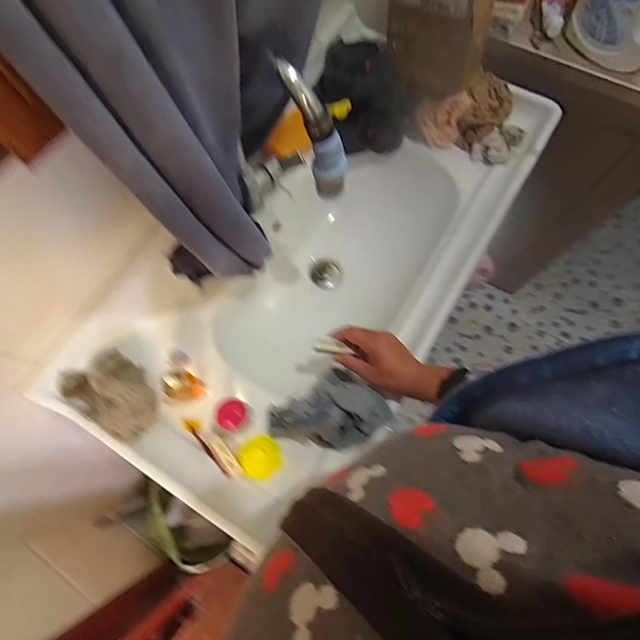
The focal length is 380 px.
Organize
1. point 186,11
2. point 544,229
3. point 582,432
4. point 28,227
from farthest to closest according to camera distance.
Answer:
point 544,229 > point 28,227 > point 186,11 > point 582,432

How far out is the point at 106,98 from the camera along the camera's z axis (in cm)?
27.4

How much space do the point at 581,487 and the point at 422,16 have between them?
2.379 feet

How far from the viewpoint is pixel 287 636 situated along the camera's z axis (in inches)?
7.18

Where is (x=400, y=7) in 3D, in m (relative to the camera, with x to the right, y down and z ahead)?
(0.135, -0.525, 0.641)

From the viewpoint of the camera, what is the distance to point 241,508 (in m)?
0.54

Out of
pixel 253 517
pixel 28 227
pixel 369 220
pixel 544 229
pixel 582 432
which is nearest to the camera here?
pixel 582 432

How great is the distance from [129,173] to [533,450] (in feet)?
1.19

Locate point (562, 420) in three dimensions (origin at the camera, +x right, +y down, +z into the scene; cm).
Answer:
(13.9, 5.7, 21.8)

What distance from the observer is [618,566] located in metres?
0.14

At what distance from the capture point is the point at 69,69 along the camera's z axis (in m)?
0.24

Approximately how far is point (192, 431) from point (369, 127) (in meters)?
0.63

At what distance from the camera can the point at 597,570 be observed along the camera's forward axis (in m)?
0.14

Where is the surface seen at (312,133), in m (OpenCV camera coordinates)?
(-0.009, -0.210, 0.428)

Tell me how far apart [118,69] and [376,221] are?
562 millimetres

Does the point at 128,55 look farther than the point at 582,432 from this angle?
Yes

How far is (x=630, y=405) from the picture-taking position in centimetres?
19.2

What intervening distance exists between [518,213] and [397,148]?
28.45 inches

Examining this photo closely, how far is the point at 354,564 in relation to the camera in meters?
0.19

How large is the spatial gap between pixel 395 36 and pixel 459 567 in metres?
0.81

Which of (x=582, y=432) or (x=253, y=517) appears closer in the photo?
(x=582, y=432)

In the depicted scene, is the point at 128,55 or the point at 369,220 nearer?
the point at 128,55

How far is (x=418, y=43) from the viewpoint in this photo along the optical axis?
0.66m
